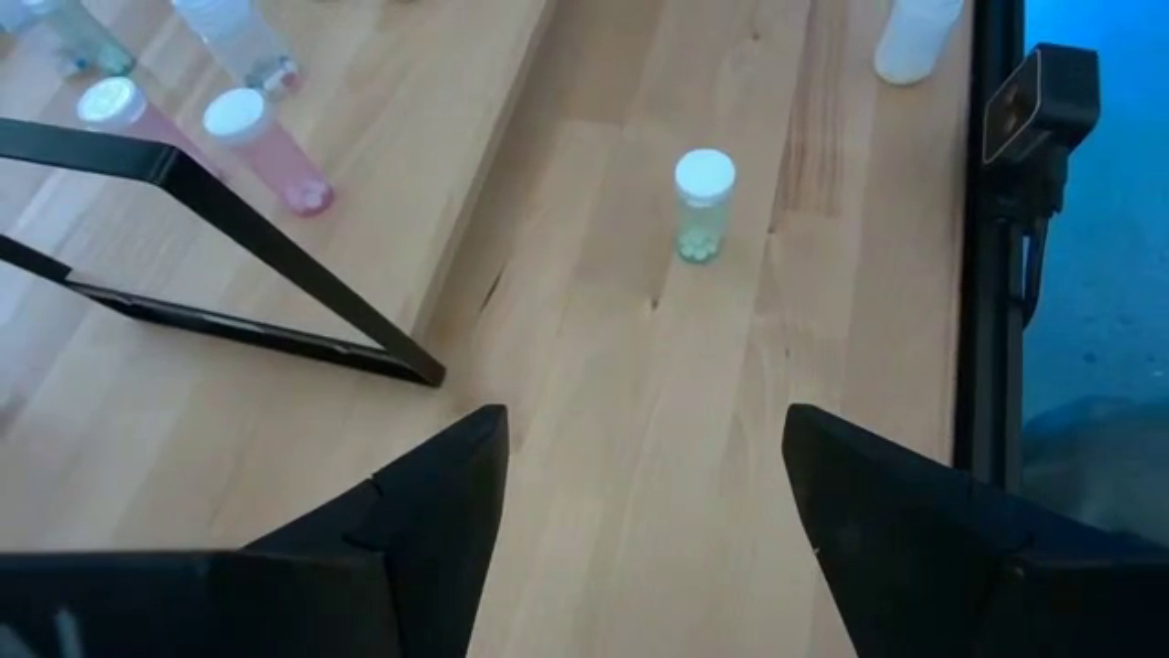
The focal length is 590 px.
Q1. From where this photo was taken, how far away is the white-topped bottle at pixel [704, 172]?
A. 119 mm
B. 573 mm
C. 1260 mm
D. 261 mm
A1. D. 261 mm

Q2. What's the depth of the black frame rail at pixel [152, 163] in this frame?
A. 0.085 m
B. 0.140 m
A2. B. 0.140 m

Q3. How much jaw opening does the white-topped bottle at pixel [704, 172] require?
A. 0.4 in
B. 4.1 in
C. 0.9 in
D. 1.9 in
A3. C. 0.9 in

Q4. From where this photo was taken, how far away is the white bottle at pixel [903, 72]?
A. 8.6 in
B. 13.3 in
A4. B. 13.3 in

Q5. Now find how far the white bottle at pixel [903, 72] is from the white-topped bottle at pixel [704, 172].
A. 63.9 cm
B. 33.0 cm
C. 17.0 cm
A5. C. 17.0 cm

